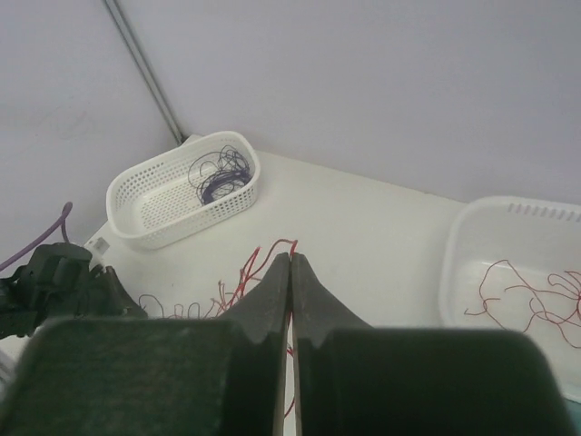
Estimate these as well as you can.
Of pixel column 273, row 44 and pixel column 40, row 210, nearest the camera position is pixel column 273, row 44.
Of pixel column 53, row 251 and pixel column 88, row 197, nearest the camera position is pixel column 53, row 251.
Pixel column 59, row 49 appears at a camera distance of 74.4 centimetres.
